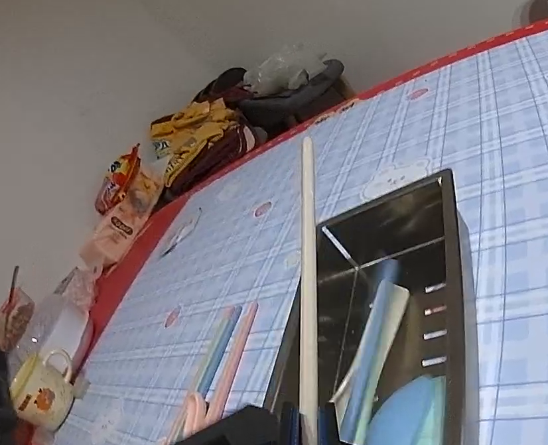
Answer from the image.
For this image, determine the depth of the blue spoon near <407, 432>.
A. 268mm B. 133mm
B
For this image, determine the depth of the blue chopstick near <374, 325>.
A. 193mm B. 103mm C. 362mm D. 55mm
A
For this image, determine the depth of the surface at <312, 416>.
A. 51mm B. 107mm C. 24mm D. 225mm
B
